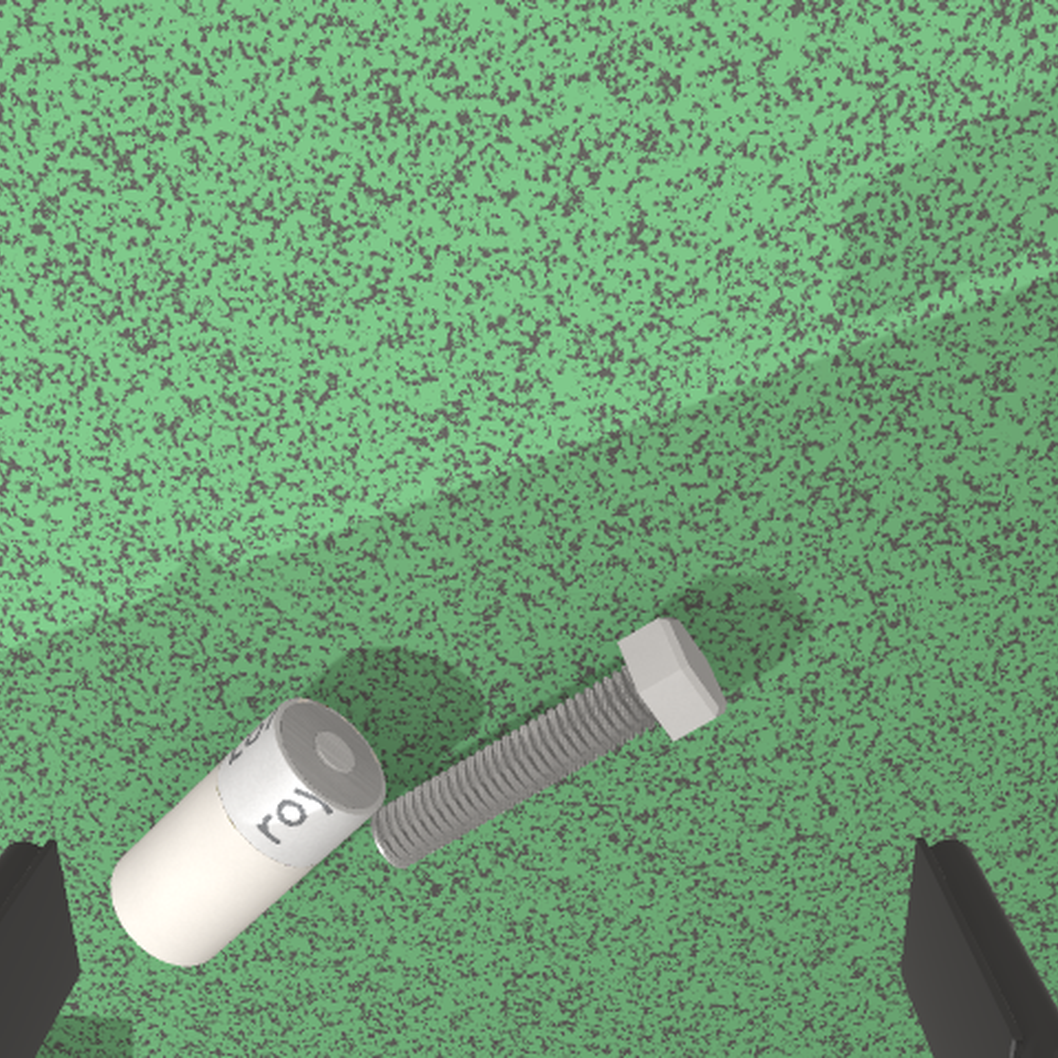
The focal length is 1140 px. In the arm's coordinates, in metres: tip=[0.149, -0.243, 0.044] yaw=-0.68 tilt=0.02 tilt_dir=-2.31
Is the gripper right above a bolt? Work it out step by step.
Bolt: pixel (558, 743)
Spot straight below the gripper: (518, 545)
Error right in the picture ≈ 0.008 m
Error up in the picture ≈ -0.041 m
Picture right, in the arm's axes = (cos(yaw), sin(yaw)) = (cos(-0.68), sin(-0.68)) = (0.778, -0.629)
Picture up, in the arm's axes = (-sin(yaw), cos(yaw)) = (0.629, 0.778)
Move = error right · picture right + error up · picture up = 0.008 · (0.778, -0.629) + (-0.041) · (0.629, 0.778) = (-0.020, -0.037) m
New position = tip + move = (0.149, -0.243) + (-0.020, -0.037) = (0.129, -0.280) m
Distance to move = √((-0.020)² + (-0.037)²) = 0.042 m
Lined up (within 0.02 m)? 0.042 ≥ 0.02, so no
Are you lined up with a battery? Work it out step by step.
Battery: pixel (247, 832)
Spot straight below the gripper: (518, 545)
Error right in the picture ≈ -0.060 m
Error up in the picture ≈ -0.055 m
Picture right, in the arm's axes = (cos(yaw), sin(yaw)) = (cos(-0.68), sin(-0.68)) = (0.778, -0.629)
Picture up, in the arm's axes = (-sin(yaw), cos(yaw)) = (0.629, 0.778)
Move = error right · picture right + error up · picture up = -0.060 · (0.778, -0.629) + (-0.055) · (0.629, 0.778) = (-0.081, -0.005) m
New position = tip + move = (0.149, -0.243) + (-0.081, -0.005) = (0.068, -0.248) m
Distance to move = √((-0.081)² + (-0.005)²) = 0.081 m
Lined up (within 0.02 m)? 0.081 ≥ 0.02, so no
